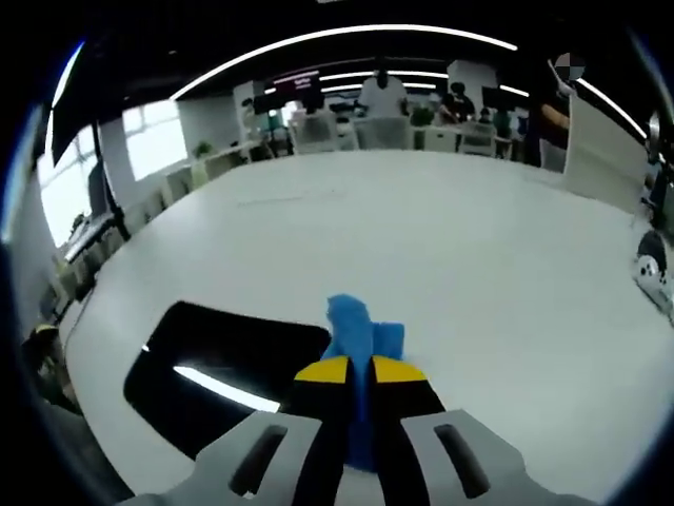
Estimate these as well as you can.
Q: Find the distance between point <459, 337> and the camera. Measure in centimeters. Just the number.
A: 17.1
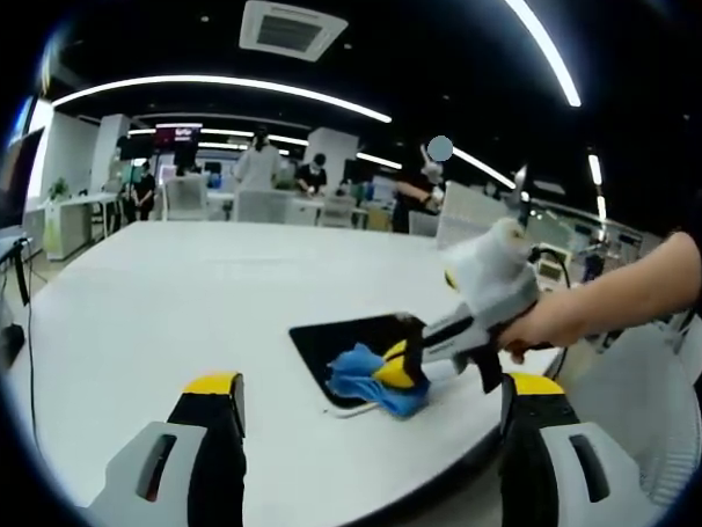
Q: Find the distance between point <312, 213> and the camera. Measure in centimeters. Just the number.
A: 311.7
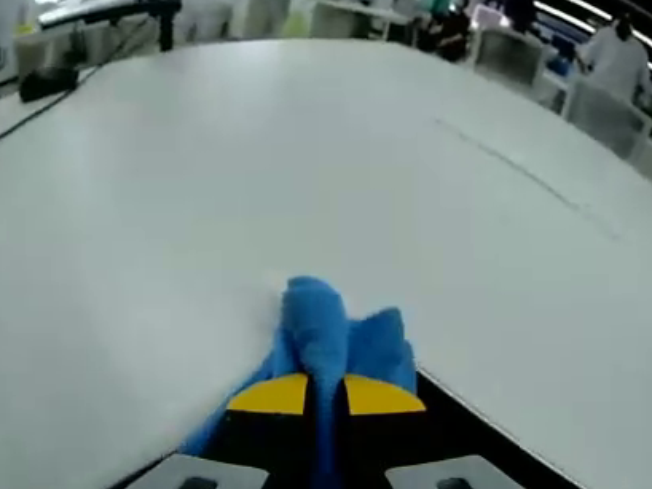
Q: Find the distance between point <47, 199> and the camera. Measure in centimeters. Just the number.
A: 17.9
